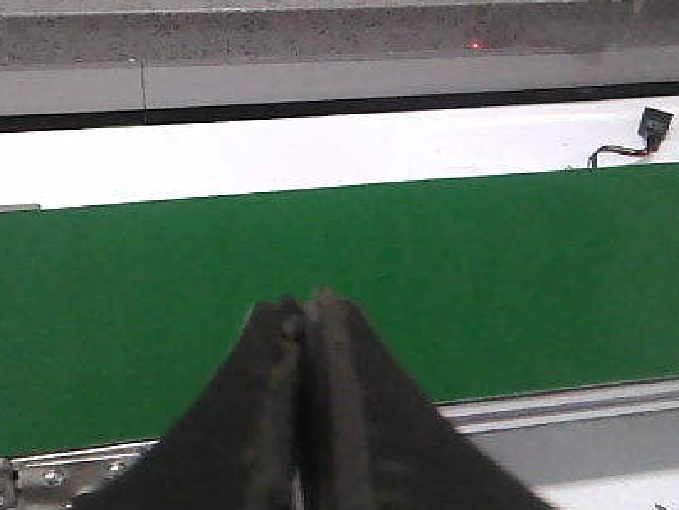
Depth reading at pixel 34,214?
Answer: About 42.8 cm
What's the distance from my viewpoint to pixel 550,478?
Answer: About 42.3 cm
Give the depth of pixel 355,468 relative to the camera.
Answer: About 7.9 cm
